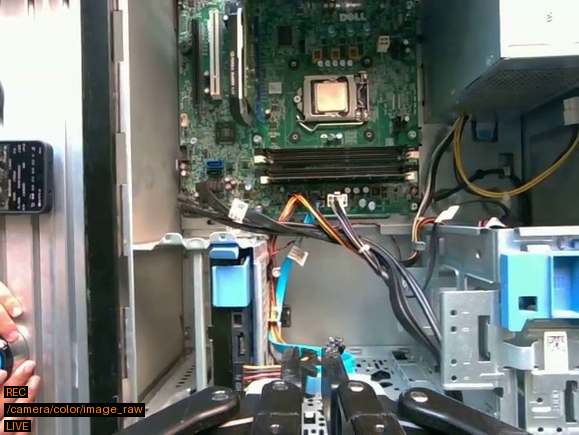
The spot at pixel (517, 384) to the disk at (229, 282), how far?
18.9 centimetres
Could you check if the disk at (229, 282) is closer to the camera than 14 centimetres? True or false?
false
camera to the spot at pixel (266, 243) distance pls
30.4 centimetres
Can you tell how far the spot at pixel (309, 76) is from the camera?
36.0 centimetres
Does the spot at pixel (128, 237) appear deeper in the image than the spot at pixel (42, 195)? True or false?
false
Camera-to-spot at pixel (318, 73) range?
36.3 centimetres
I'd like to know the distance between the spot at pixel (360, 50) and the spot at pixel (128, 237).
28.6 centimetres
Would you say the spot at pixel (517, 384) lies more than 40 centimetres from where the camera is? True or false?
false
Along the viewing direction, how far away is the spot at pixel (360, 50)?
35.9 centimetres
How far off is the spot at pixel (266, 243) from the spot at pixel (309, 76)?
17.8 centimetres
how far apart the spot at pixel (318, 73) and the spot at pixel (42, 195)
32.0 centimetres
